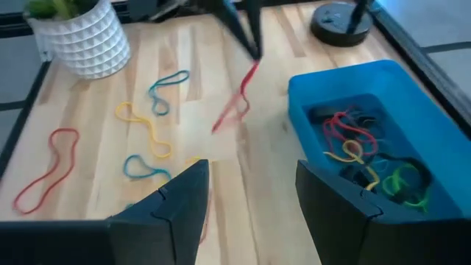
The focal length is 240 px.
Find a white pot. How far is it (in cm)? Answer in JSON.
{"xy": [85, 40], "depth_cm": 41.0}
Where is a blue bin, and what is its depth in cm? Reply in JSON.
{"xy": [373, 85], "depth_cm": 41.7}
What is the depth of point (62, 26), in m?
0.382
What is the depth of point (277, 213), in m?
0.322
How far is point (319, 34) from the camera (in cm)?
51.8
